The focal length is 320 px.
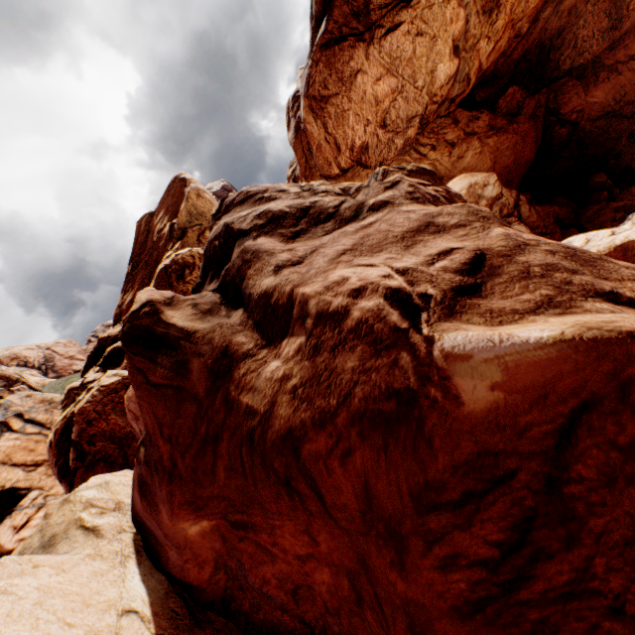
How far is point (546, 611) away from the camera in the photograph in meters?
4.39

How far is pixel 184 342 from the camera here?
848 cm

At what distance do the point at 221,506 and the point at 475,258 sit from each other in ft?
26.7

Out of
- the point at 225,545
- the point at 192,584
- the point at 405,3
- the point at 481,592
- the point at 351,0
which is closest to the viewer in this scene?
the point at 481,592

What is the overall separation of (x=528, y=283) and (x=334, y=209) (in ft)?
24.1

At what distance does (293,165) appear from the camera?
4016 cm

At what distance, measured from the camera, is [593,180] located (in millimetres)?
34469

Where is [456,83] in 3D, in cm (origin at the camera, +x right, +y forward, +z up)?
(1123, 2558, 1882)

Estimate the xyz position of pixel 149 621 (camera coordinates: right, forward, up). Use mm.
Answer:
(-4482, 8461, -8104)

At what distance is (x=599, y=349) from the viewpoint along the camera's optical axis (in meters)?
4.03

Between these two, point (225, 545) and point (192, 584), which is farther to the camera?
point (192, 584)

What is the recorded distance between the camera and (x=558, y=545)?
402 cm

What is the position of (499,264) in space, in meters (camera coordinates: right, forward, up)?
(3.52, 6.14, 1.03)

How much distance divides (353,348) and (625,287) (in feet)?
17.1

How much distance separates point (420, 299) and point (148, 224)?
95.9 ft

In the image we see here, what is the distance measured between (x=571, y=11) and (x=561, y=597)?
122ft

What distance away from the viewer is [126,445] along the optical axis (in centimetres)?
1692

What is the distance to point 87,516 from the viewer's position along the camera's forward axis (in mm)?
11047

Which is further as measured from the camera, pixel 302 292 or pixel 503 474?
pixel 302 292

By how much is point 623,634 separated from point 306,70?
35962 mm

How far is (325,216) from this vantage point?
1116 cm

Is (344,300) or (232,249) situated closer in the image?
(344,300)

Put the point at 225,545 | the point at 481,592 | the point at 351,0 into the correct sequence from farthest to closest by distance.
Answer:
the point at 351,0
the point at 225,545
the point at 481,592
